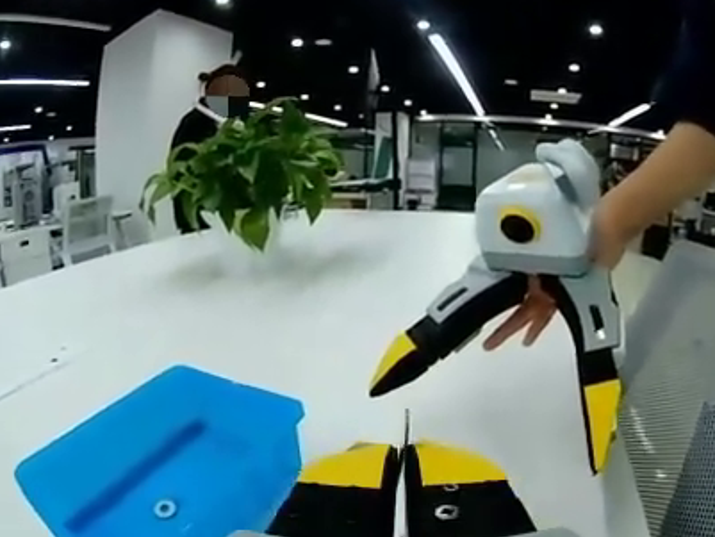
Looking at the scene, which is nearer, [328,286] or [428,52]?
[328,286]

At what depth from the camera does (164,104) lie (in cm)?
274.5

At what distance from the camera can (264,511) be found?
0.185 m

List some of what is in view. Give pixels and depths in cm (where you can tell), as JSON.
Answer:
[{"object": "container", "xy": [90, 514]}, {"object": "potted plant", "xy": [250, 166], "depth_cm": 58.2}]

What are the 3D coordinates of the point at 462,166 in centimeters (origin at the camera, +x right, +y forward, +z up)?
(160.8, 555.4, 158.9)

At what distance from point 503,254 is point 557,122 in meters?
6.006

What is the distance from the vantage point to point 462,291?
0.257 metres

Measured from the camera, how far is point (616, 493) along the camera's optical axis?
6.60 inches

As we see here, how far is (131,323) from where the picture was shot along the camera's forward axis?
471mm

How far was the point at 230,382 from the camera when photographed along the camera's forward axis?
24.6 centimetres

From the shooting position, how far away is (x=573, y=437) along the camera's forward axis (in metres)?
0.232

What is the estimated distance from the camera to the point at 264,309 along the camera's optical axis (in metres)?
0.535

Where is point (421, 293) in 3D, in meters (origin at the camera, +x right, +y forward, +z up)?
(0.101, 0.592, -0.040)

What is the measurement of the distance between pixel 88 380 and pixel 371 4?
13.160 feet

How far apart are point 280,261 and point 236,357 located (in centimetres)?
45.7

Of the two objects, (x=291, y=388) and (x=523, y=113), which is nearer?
(x=291, y=388)

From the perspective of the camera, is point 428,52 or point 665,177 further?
point 428,52

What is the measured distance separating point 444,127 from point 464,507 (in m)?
6.036
